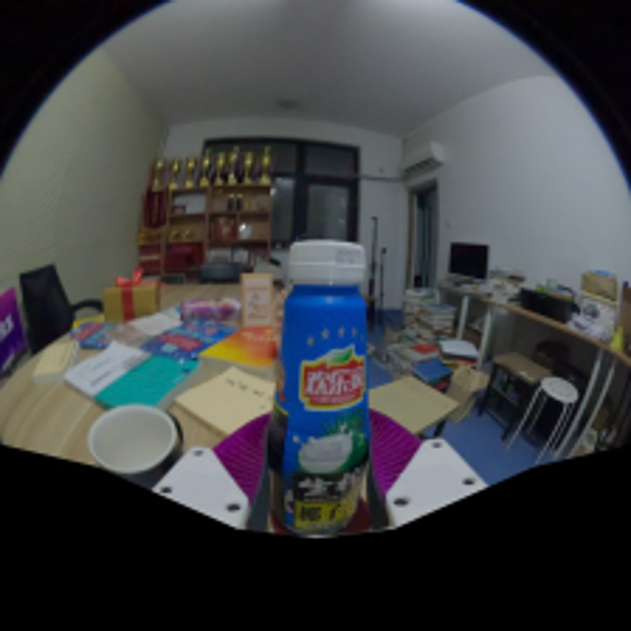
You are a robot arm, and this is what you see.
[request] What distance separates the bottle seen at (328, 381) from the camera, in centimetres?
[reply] 9.3 cm.
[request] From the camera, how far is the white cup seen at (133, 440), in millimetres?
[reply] 127 mm.
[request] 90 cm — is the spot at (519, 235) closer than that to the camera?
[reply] No.
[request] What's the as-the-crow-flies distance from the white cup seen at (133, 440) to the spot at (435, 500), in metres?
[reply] 0.196 m.
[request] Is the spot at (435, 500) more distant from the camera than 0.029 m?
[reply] Yes.
